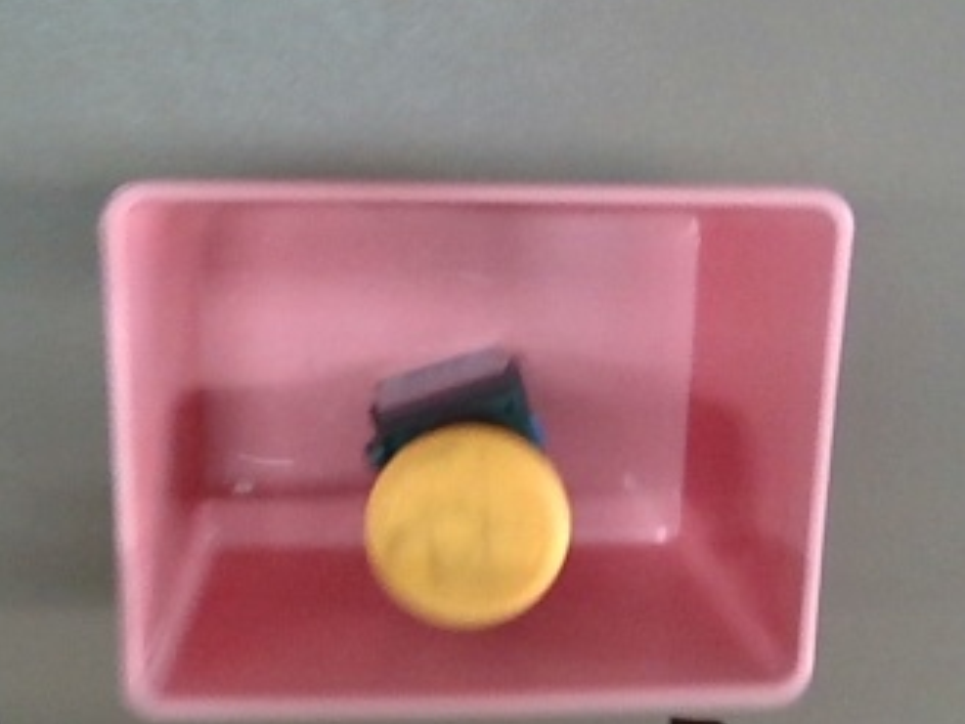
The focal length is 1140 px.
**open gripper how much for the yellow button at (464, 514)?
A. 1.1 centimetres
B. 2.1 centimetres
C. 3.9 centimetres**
C. 3.9 centimetres

